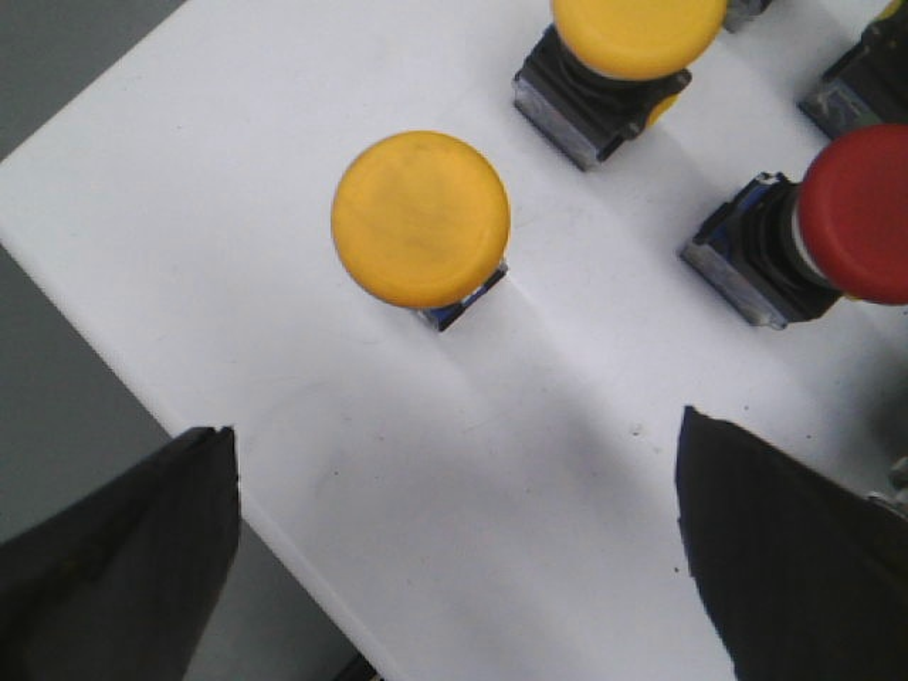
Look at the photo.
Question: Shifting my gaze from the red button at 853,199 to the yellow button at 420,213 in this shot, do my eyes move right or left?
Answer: Left

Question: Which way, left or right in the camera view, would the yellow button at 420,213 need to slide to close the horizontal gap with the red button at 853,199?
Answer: Right

